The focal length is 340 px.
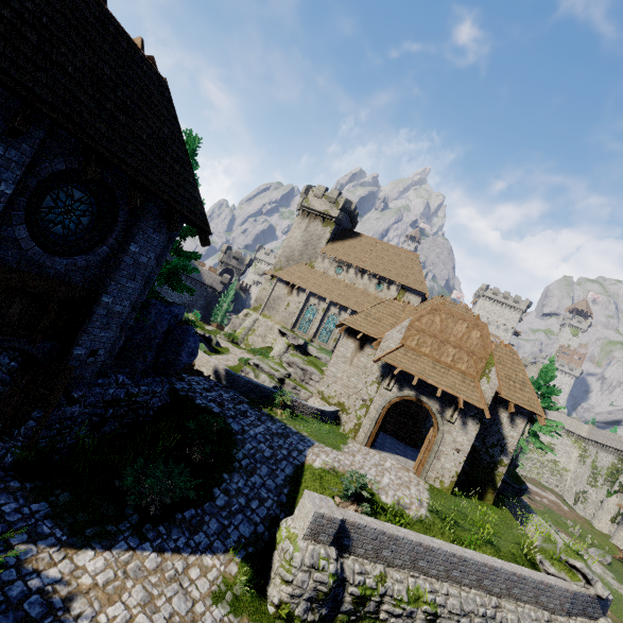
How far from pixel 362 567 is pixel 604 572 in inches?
1753

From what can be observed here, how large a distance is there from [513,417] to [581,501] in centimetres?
6809

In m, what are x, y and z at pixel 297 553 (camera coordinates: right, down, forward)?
(-0.38, 6.57, 9.39)

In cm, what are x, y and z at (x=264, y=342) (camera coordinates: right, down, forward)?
(-599, 389, 4338)

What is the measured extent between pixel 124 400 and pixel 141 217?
5.72 m

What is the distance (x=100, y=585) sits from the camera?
6938mm

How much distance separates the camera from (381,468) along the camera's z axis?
16.7 m

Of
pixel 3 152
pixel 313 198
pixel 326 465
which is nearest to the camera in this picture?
pixel 3 152

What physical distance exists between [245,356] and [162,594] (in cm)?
2933

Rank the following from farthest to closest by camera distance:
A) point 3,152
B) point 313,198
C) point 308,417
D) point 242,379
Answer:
1. point 313,198
2. point 308,417
3. point 242,379
4. point 3,152

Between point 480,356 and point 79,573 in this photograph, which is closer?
point 79,573

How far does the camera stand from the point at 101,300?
867 cm

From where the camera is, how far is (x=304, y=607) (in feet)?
30.3

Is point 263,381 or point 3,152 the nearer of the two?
point 3,152

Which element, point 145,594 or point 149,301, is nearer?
point 145,594

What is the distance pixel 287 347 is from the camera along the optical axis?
37.8 meters

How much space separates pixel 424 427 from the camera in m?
28.0

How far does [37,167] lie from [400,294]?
41.2m

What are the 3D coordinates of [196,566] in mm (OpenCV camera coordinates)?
(-2902, 6425, 8703)

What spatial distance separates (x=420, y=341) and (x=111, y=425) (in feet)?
50.8

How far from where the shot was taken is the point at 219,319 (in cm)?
6164

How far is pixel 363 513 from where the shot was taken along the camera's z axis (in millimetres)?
11769

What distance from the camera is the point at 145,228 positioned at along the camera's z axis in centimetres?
888
